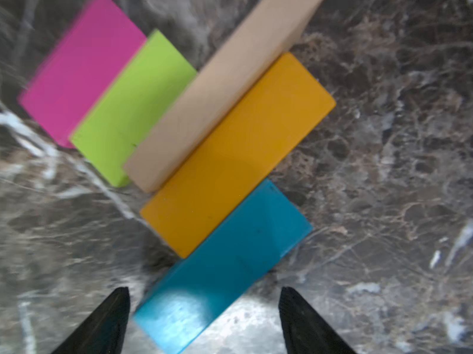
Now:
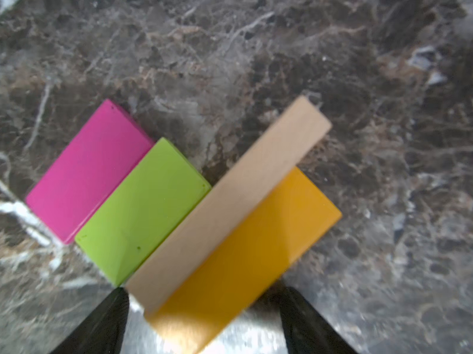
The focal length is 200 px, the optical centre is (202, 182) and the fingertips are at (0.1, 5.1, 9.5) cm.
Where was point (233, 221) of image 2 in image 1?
[229, 92]
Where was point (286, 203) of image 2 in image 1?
[280, 88]
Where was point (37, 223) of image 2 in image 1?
[30, 134]
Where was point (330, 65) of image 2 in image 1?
out of view
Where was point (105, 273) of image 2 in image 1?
[100, 177]
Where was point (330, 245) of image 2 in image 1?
[319, 147]
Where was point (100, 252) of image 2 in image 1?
[95, 151]
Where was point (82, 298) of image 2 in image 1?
[77, 208]
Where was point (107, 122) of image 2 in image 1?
[100, 17]
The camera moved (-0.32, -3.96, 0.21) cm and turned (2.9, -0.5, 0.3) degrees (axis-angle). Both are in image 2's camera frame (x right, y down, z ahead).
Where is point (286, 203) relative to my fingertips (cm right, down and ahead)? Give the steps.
In image 1: (280, 88)
Lens distortion: small, but non-square pixels can throw off triangulation
Depth by eye ≈ 8.2 cm
Right of the camera = (x − centre x) × depth / focal length = (286 − 202) × 8.2 / 200 = 3.4 cm
Down from the camera = (y − centre y) × depth / focal length = (203 − 182) × 8.2 / 200 = 0.9 cm
From the fingertips = (right, down, depth) − fingertips = (3.4, 0.9, 8.2) − (0.1, 5.1, 9.5) = (3.3, -4.2, -1.3) cm
Between the fingers? no
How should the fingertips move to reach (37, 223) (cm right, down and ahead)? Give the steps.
In image 1: (30, 134)
Lens distortion: small
Corrected for the turn = (30, 134) rotated by (-2.9, 0.5, -0.3) degrees = (35, 146)
Shift in y = 146 − 223 = -77 px
Pixels from centre = 146 − 182 = -36 px
Depth = (focal length × move down − pixels from centre × move ahead) / shift = (200 × (-3.96) − (-36) × 0.21) / (-77) = (-792 − (-7.56)) / (-77) = -784.44 / (-77) = 10.2 cm
Right of the camera = (x − centre x) × depth / focal length = (37 − 202) × 10.2 / 200 = -8.4 cm
Down from the camera = (y − centre y) × depth / focal length = (223 − 182) × 10.2 / 200 = 2.1 cm
From the fingertips = (right, down, depth) − fingertips = (-8.4, 2.1, 10.2) − (0.1, 5.1, 9.5) = (-8.5, -3.0, 0.7) cm
Between the fingers? no
